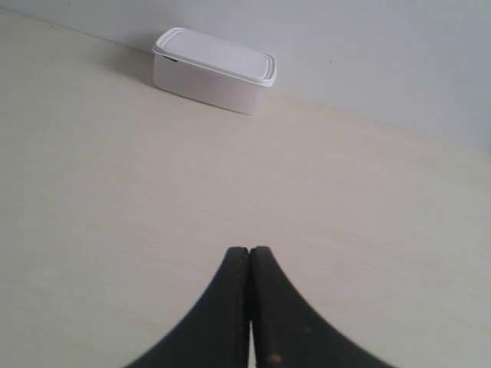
> Grasp planning: width of the white container, in cm? Roughly is fine.
17
> What's the depth to the white container, in cm? Roughly is fine.
55
